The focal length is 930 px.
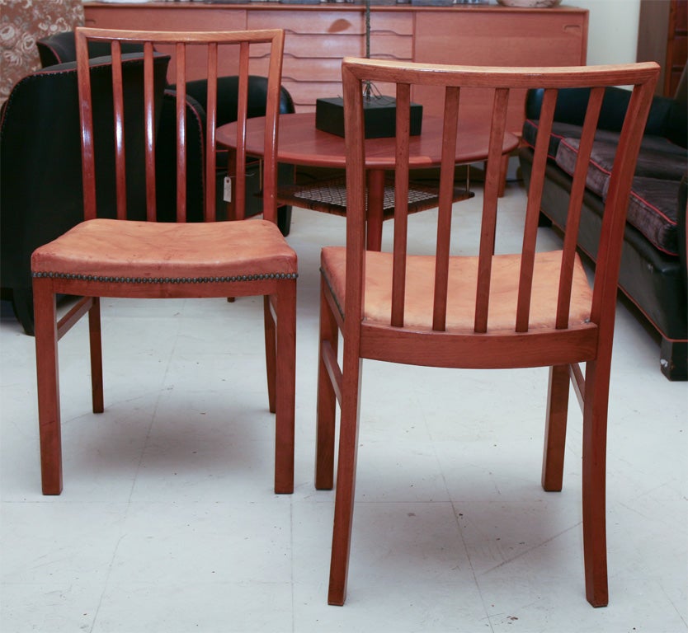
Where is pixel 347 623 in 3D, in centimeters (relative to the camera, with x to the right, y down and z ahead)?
(1, 51, 152)

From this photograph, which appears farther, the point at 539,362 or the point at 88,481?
the point at 88,481

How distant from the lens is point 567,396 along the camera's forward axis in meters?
1.87

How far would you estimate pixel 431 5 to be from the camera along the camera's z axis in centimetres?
477

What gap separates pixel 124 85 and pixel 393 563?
1.44m

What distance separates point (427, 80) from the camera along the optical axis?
4.25ft

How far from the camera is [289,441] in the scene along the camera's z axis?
6.17 ft

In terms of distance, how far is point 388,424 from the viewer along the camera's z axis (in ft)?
7.33

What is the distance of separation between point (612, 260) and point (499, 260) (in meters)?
0.34

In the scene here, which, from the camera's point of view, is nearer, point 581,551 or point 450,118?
point 450,118

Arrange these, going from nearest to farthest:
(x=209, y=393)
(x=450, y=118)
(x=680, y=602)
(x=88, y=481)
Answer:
(x=450, y=118) < (x=680, y=602) < (x=88, y=481) < (x=209, y=393)

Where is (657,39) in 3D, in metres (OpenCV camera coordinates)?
(1.63, -1.44, 4.82)

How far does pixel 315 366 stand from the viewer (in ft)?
8.48

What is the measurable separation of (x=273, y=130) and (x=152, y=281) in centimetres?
49

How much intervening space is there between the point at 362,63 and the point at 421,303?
0.42 m

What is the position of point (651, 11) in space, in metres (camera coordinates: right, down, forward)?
(1.64, -1.63, 4.95)

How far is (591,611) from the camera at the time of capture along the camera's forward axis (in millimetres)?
1563

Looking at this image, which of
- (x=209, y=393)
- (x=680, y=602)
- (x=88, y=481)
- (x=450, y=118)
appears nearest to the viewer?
(x=450, y=118)

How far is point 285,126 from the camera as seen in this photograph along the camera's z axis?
10.4 ft

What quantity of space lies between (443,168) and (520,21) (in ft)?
12.1

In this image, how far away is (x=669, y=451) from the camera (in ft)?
6.97

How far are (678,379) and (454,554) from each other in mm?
1086
